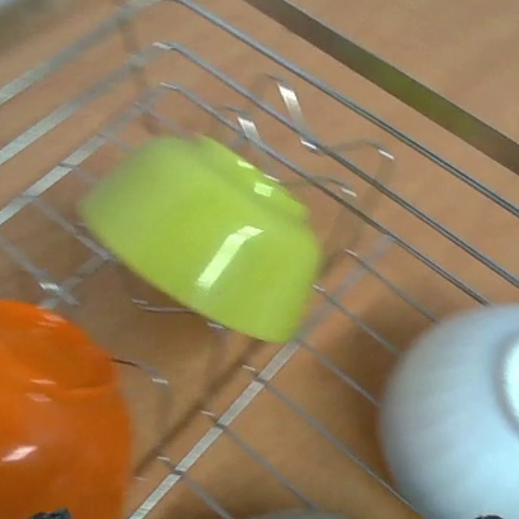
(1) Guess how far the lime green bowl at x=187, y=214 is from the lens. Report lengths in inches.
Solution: I'd say 8.9 inches.
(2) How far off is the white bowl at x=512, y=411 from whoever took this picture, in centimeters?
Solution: Looks like 22.6 centimeters.
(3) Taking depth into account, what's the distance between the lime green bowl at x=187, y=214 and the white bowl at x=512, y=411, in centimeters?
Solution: approx 14.7 centimeters
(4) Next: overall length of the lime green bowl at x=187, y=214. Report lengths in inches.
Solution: Roughly 3.7 inches at its longest.
